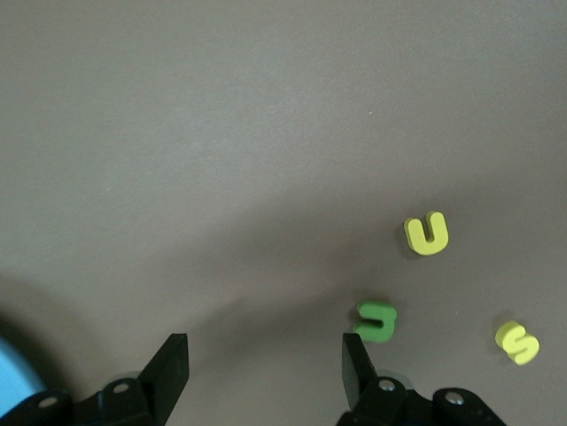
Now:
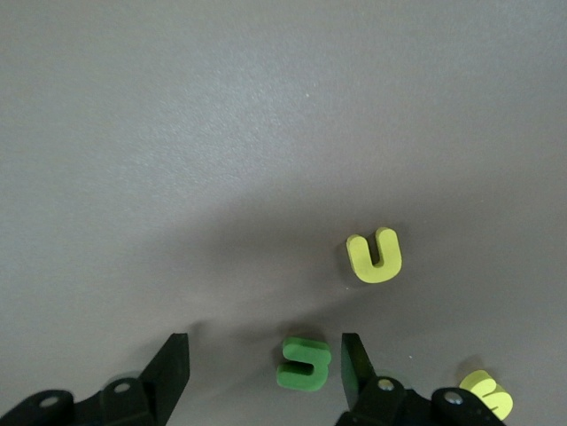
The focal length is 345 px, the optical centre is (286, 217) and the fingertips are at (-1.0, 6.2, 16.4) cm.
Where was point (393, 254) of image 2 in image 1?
[442, 231]
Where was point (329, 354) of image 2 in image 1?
[394, 312]
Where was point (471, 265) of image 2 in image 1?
[502, 239]
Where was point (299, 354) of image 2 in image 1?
[372, 312]
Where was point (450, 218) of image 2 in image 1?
[484, 202]
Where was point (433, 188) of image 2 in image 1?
[470, 179]
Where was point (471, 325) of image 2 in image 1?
[503, 285]
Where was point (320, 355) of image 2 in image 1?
[388, 313]
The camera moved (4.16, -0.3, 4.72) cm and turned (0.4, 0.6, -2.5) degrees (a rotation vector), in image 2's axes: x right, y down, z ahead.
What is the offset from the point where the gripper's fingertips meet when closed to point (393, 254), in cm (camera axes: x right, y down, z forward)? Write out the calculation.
In image 1: (442, 231)
Lens distortion: small
Without the rotation = (442, 231) rotated by (-0.4, -0.6, 2.5) degrees = (437, 240)
Shift in x = 437 - 393 = 44 px
Pixels from centre = 437 - 286 = 151 px
Depth = (focal length * move right - pixels from centre * move ahead) / shift = (345 * 4.16 - 151 * 4.72) / 44 = (1435.2 - 712.72) / 44 = 722.48 / 44 = 16.4 cm
Right of the camera = (x - centre x) * depth / focal length = (393 - 286) * 16.4 / 345 = 5.1 cm
Down from the camera = (y - centre y) * depth / focal length = (254 - 217) * 16.4 / 345 = 1.8 cm
Offset = (right, down, depth) - fingertips = (5.1, 1.8, 16.4) - (-1.0, 6.2, 16.4) = (6.1, -4.4, 0.0) cm
Would closing now pinch that exact spot? no
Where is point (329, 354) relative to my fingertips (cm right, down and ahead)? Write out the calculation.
In image 1: (394, 312)
Lens distortion: small
Without the rotation = (394, 312) rotated by (-0.4, -0.6, 2.5) degrees = (386, 319)
Shift in x = 386 - 329 = 57 px
Pixels from centre = 386 - 286 = 100 px
Depth = (focal length * move right - pixels from centre * move ahead) / shift = (345 * 4.16 - 100 * 4.72) / 57 = (1435.2 - 472) / 57 = 963.2 / 57 = 16.9 cm
Right of the camera = (x - centre x) * depth / focal length = (329 - 286) * 16.9 / 345 = 2.1 cm
Down from the camera = (y - centre y) * depth / focal length = (354 - 217) * 16.9 / 345 = 6.7 cm
Offset = (right, down, depth) - fingertips = (2.1, 6.7, 16.9) - (-1.0, 6.2, 16.4) = (3.1, 0.5, 0.5) cm
Would closing now pinch that exact spot? maybe
